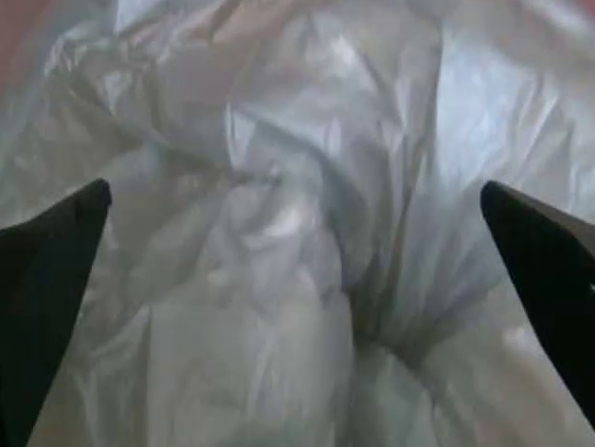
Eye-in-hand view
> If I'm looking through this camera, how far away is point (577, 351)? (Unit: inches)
3.8 inches
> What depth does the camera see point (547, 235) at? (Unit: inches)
4.1 inches
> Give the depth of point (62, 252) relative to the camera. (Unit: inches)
3.7 inches
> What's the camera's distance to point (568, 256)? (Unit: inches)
3.8 inches
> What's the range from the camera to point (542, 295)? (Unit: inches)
4.2 inches
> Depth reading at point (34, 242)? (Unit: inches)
3.4 inches
